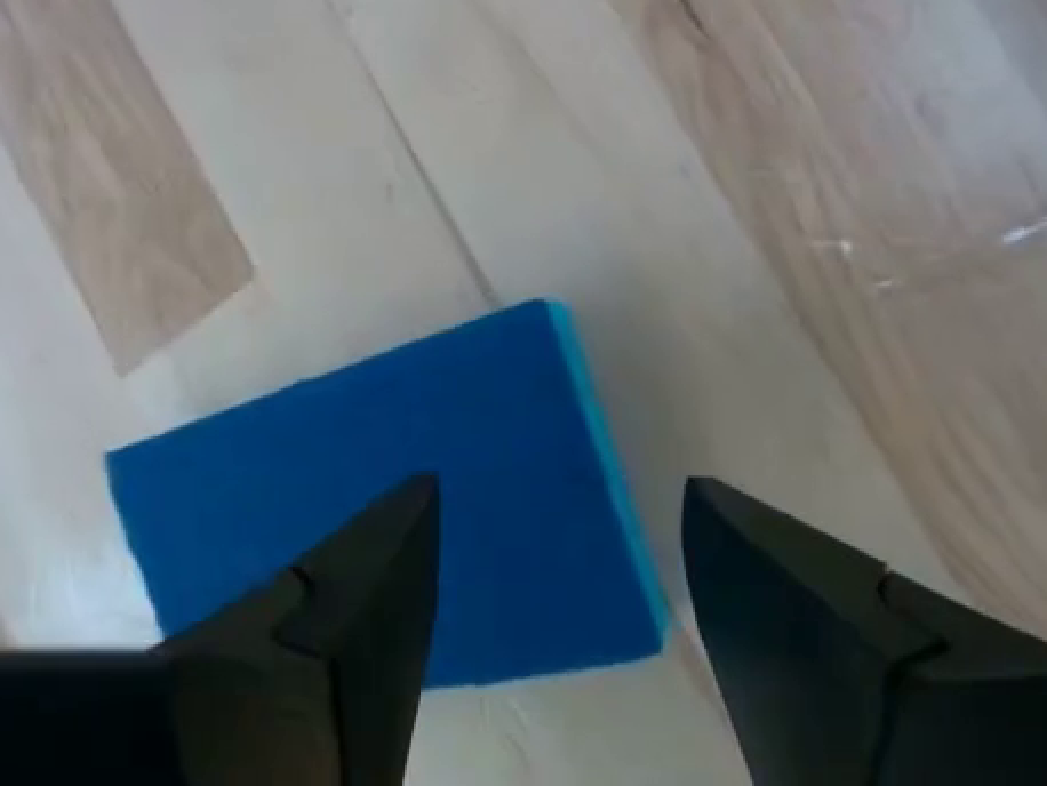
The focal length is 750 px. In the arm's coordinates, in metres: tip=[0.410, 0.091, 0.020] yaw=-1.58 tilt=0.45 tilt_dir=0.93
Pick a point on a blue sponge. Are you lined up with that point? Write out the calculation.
Blue sponge: pixel (465, 407)
Where the gripper would land: (594, 480)
Error right in the picture ≈ -0.023 m
Error up in the picture ≈ 0.012 m
Picture right, in the arm's axes = (cos(yaw), sin(yaw)) = (cos(-1.58), sin(-1.58)) = (-0.009, -1.000)
Picture up, in the arm's axes = (-sin(yaw), cos(yaw)) = (1.000, -0.009)
Move = error right × picture right + error up × picture up = -0.023 × (-0.009, -1.000) + 0.012 × (1.000, -0.009) = (0.012, 0.023) m
New position = tip + move = (0.410, 0.091) + (0.012, 0.023) = (0.422, 0.114) m
Length of the move = √(0.012² + 0.023²) = 0.026 m
Lined up (within 0.02 m)? 0.026 ≥ 0.02, so no
